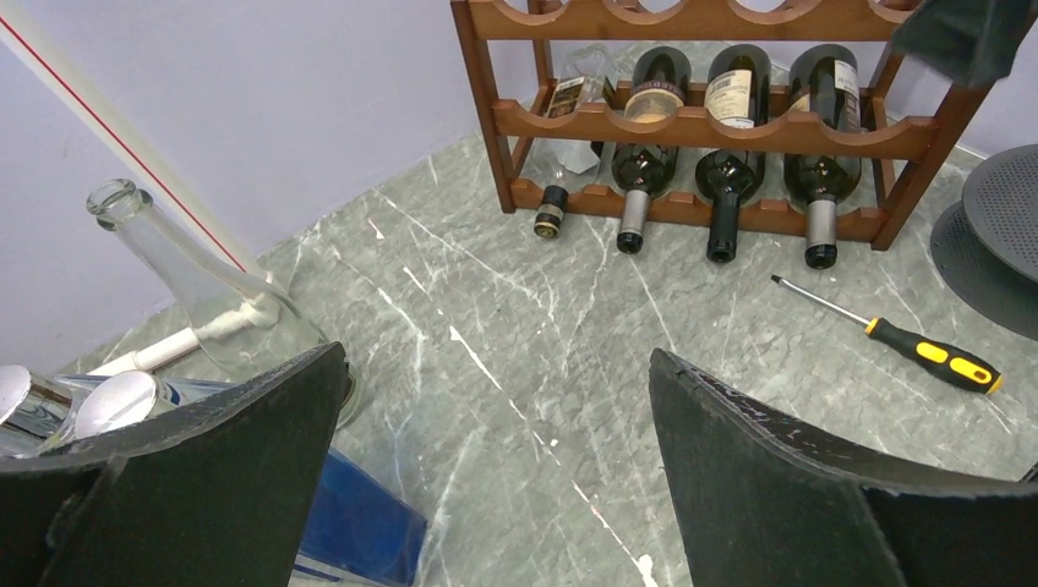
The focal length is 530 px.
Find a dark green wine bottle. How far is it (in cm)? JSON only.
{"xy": [643, 162], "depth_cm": 60.1}
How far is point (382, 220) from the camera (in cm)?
69.9
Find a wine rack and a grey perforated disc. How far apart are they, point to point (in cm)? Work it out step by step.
Wine rack: pixel (917, 141), depth ≈ 45.2 cm
Grey perforated disc: pixel (993, 287), depth ≈ 50.6 cm
Gap across the image ≈ 17.1 cm
Depth gap = 50.6 - 45.2 = 5.4 cm
Total distance = √(gap across the image² + depth gap²) = √(17.1² + 5.4²) = 17.9 cm
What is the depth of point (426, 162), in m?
0.754
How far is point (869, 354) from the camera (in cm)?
49.2
